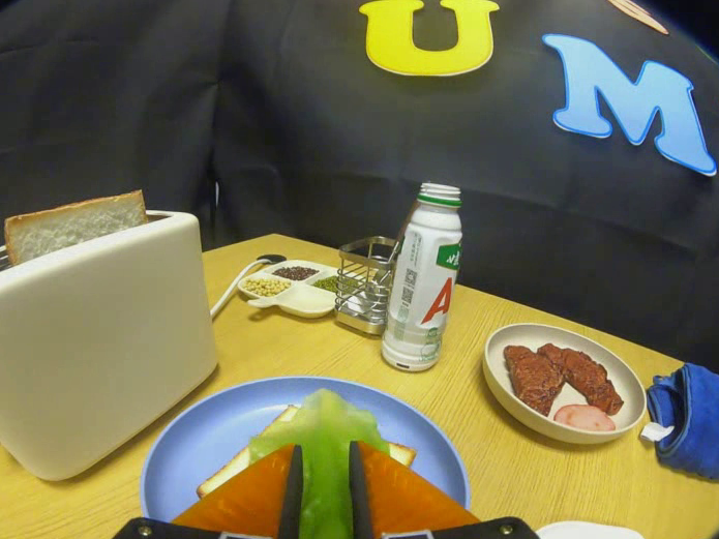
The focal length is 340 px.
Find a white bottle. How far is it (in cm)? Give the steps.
Location: (423, 287)
Endpoints: (393, 272), (455, 283)
Apparent span = sqrt((455 - 393)**2 + (283 - 272)**2) = 63 px
Actual span ~ 5.9 cm
Depth = focal length * actual span / apparent span = 340 * 5.9 / 63 = 31.8 cm
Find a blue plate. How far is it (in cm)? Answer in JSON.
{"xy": [195, 437], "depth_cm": 21.7}
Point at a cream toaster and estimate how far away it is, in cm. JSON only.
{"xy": [78, 364], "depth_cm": 16.5}
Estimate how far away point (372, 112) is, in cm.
57.4
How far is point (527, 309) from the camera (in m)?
0.501
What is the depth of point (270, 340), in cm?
39.2
